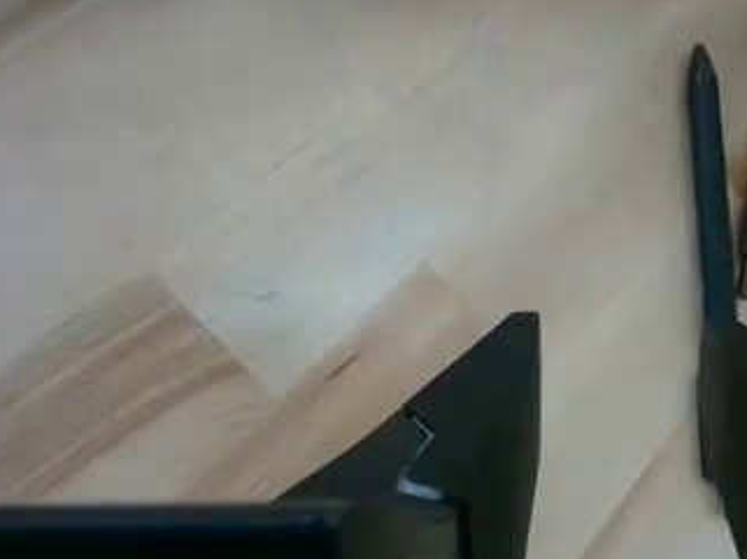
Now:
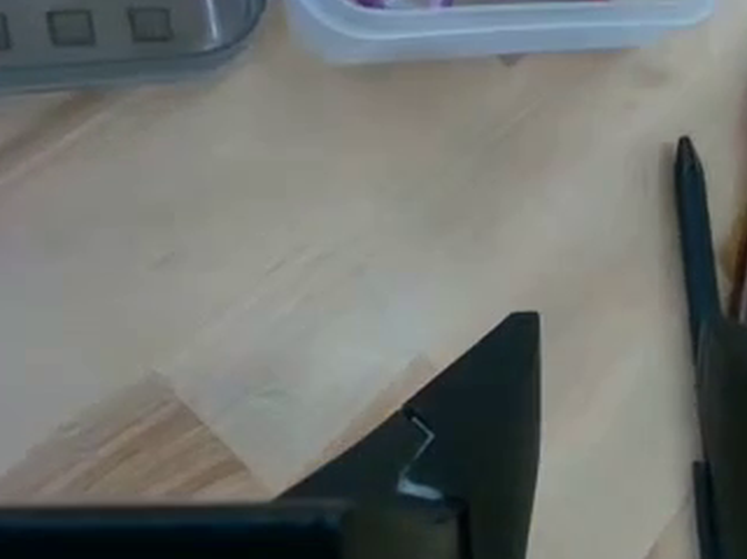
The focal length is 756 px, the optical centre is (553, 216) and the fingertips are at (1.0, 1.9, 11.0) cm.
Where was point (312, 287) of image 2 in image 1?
[310, 189]
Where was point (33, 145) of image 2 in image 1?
[14, 29]
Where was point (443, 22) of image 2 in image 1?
out of view
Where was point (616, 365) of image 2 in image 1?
[624, 283]
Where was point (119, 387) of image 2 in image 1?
[115, 285]
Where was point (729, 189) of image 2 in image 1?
[743, 101]
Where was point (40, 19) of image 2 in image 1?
out of view
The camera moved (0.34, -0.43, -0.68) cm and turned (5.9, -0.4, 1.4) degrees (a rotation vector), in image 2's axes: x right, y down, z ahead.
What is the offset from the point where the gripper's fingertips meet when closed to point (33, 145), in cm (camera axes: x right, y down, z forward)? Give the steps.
In image 1: (14, 29)
Lens distortion: small, but there's too little parallax to triangulate reliably
Depth by eye: about 17.1 cm
Right of the camera = (x - centre x) * depth / focal length = (33 - 553) * 17.1 / 756 = -11.8 cm
Down from the camera = (y - centre y) * depth / focal length = (145 - 216) * 17.1 / 756 = -1.6 cm
From the fingertips = (right, down, depth) - fingertips = (-11.8, -1.6, 17.1) - (1.0, 1.9, 11.0) = (-12.8, -3.5, 6.1) cm
Between the fingers? no
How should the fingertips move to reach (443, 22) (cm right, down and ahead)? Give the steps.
In image 1: out of view, so can't triangulate
Depth by eye: about 18.2 cm
Right of the camera = (x - centre x) * depth / focal length = (443 - 553) * 18.2 / 756 = -2.6 cm
Down from the camera = (y - centre y) * depth / focal length = (22 - 216) * 18.2 / 756 = -4.7 cm
From the fingertips = (right, down, depth) - fingertips = (-2.6, -4.7, 18.2) - (1.0, 1.9, 11.0) = (-3.6, -6.6, 7.2) cm
Between the fingers? no
